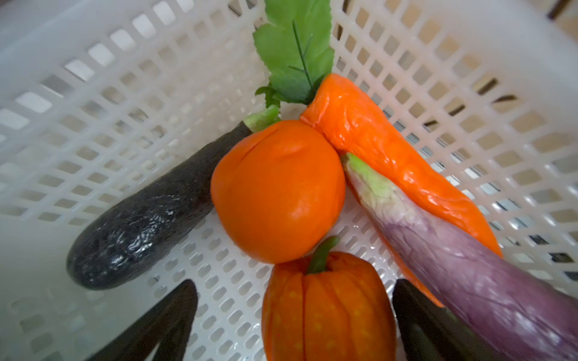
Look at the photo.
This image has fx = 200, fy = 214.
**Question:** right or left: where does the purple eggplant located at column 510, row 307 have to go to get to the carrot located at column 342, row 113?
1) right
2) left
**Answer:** 2) left

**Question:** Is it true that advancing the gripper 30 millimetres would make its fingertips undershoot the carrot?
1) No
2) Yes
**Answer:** 2) Yes

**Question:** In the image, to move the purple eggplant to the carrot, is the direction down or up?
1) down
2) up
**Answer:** 2) up

